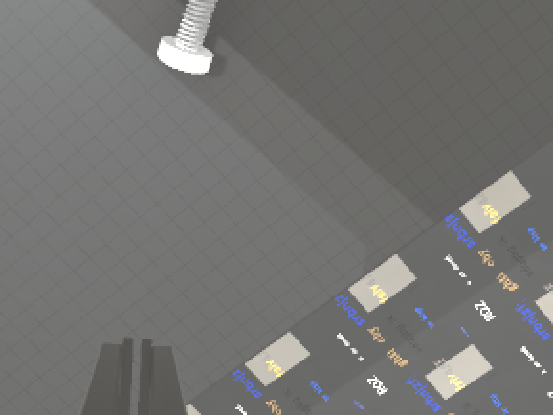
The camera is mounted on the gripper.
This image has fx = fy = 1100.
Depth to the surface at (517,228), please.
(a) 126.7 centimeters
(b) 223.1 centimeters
a
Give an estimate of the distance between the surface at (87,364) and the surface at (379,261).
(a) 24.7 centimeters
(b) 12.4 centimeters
b
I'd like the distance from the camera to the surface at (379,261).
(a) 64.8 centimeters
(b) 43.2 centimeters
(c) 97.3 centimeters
b
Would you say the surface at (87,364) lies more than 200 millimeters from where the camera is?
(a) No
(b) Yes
b
